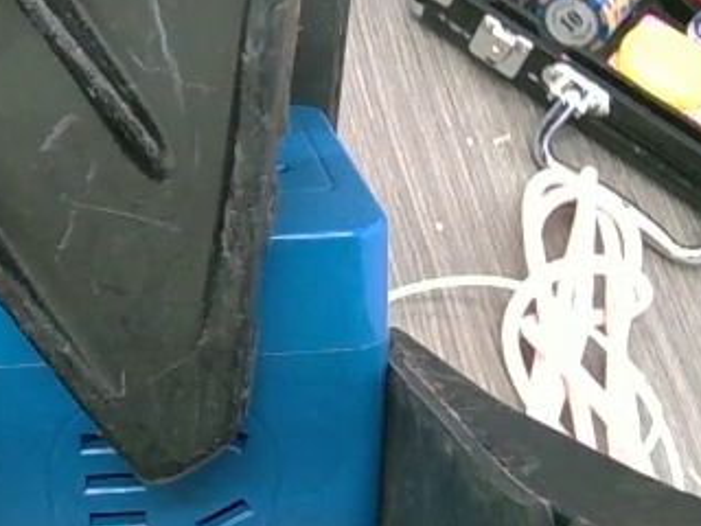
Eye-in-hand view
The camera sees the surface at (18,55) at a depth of 9.2 centimetres.
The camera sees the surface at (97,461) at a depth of 11.9 centimetres.
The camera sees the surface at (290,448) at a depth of 12.4 centimetres.
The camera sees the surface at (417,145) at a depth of 48.2 centimetres.
